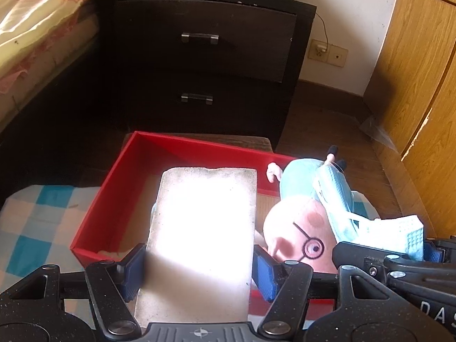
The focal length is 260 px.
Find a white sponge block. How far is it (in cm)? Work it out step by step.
Location: (201, 233)
Opposite edges: (147, 242), (253, 251)
Span in pixels = √((253 − 147)² + (251 − 242)²) = 106 px
Physical span ≈ 5.5 cm
Distance = focal length × physical span ÷ span in pixels = 260 × 5.5 ÷ 106 = 13.5 cm
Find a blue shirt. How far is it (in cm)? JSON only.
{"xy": [298, 179], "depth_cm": 27.9}
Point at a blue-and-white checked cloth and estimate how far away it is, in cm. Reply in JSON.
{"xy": [25, 227], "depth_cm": 30.3}
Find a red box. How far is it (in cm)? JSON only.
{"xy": [103, 212], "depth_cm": 27.2}
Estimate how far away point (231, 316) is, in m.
0.12
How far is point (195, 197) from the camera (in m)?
0.14
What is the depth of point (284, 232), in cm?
24.1
